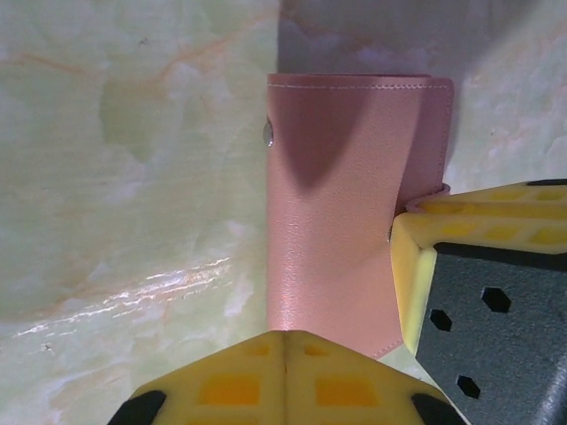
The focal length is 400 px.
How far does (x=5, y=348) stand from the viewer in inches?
3.78

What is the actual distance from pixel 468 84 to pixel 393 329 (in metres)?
0.106

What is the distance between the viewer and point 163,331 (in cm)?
11.8

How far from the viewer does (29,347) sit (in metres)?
0.099

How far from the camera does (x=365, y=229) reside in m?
0.132

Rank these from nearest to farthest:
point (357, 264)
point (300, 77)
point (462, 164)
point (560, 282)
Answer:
point (560, 282)
point (300, 77)
point (357, 264)
point (462, 164)

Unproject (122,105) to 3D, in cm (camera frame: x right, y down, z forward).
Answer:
(-3.9, -2.6, 9.5)

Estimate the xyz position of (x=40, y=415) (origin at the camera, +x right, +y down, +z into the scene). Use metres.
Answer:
(-0.065, 0.054, 0.105)

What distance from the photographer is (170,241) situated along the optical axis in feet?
0.367

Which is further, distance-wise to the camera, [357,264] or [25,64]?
[357,264]

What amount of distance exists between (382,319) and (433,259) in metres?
0.064

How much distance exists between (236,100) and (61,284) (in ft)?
0.219

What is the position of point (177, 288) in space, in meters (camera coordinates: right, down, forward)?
(-0.031, 0.023, 0.117)

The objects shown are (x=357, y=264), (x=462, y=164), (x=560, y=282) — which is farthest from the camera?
(x=462, y=164)

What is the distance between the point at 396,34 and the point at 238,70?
0.063 m

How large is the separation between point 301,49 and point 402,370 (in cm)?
15.9

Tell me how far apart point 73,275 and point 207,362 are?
4.8 centimetres

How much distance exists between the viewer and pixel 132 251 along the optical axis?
10.7 cm

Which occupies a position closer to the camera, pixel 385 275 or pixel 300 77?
pixel 300 77

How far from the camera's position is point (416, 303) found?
10.3 cm

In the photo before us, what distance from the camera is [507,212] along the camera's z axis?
11.0 cm

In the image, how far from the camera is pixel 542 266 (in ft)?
0.246

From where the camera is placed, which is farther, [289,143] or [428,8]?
[428,8]
